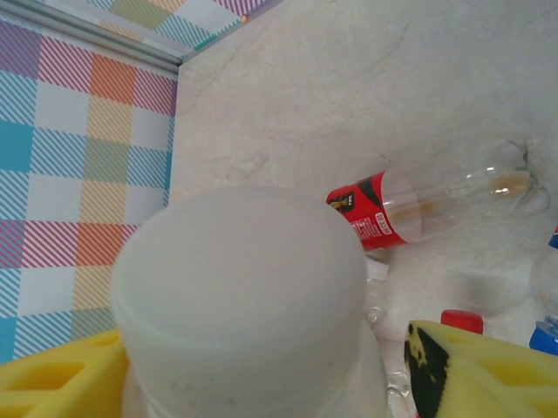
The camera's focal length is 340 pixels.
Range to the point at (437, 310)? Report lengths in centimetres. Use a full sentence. Looking through the camera, the point at (437, 310) is about 31.6 centimeters away.
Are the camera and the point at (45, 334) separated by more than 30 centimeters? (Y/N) Y
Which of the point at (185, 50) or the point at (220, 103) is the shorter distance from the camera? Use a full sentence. When the point at (185, 50) and the point at (220, 103) are compared by distance to the camera, the closer is the point at (220, 103).
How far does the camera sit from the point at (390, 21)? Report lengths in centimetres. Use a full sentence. Measured from the camera, the point at (390, 21) is 37.3 centimeters away.
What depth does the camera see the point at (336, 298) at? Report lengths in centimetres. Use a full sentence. In this image, the depth of the point at (336, 298) is roughly 5.9 centimeters.
